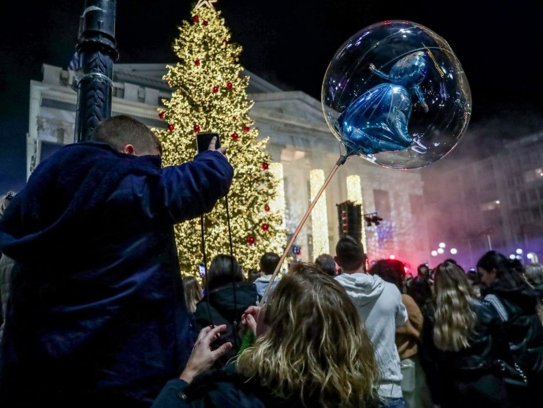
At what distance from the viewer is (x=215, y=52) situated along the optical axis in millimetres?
14203

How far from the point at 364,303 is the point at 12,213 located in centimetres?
274

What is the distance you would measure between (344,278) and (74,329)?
96.7 inches

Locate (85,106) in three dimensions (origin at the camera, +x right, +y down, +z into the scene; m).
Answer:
(-1.21, -0.63, 2.53)

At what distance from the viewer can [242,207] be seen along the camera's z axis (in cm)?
1277

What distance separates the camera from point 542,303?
597cm

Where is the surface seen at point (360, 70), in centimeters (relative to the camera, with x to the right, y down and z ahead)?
(62, -93, 269)

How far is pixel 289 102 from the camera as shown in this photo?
32.2m

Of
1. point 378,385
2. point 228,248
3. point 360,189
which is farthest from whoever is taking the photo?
point 360,189

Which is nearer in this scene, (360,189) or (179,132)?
(179,132)

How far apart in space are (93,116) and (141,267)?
1.43 m

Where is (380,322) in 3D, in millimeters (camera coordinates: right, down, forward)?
(955, 1029, 3366)

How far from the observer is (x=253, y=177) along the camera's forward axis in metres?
13.1

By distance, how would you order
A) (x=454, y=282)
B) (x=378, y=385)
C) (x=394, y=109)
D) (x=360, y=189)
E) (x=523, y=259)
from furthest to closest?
1. (x=523, y=259)
2. (x=360, y=189)
3. (x=454, y=282)
4. (x=394, y=109)
5. (x=378, y=385)

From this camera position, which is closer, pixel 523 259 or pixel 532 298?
pixel 532 298

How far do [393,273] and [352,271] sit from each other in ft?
6.13

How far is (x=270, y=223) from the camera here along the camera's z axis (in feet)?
43.0

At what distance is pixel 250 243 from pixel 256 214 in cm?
104

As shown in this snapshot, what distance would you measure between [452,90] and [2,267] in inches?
132

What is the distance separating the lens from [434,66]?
2.62 m

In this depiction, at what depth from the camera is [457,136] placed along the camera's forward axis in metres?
2.75

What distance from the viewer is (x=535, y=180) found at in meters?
54.1

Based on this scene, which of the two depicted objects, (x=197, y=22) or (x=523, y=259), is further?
(x=523, y=259)
